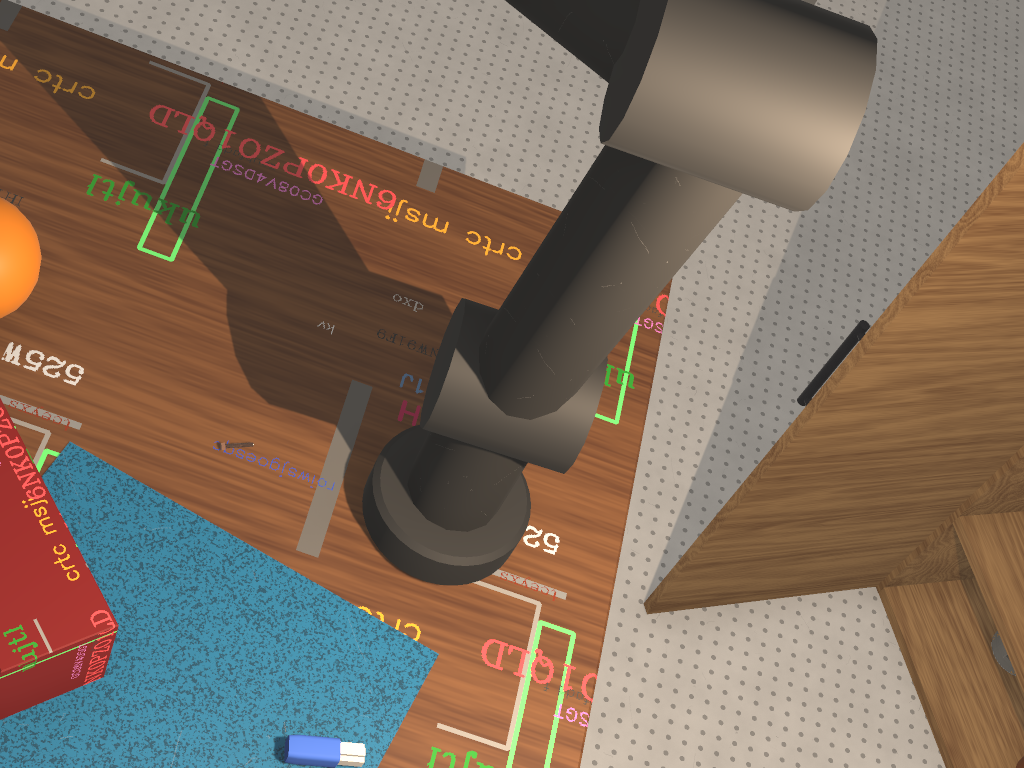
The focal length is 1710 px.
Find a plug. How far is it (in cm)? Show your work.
Position in the image: (322, 751)
Endpoints: (285, 748), (364, 755)
Apparent size = sqrt((364 - 285)^2 + (755 - 748)^2) = 79 px
Physical size ≈ 4.6 cm
Distance from the camera = focal length * physical size / apparent size = 1710 * 4.6 / 79 = 99.6 cm
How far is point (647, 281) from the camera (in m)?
0.801
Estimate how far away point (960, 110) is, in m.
2.665
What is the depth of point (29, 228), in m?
1.068
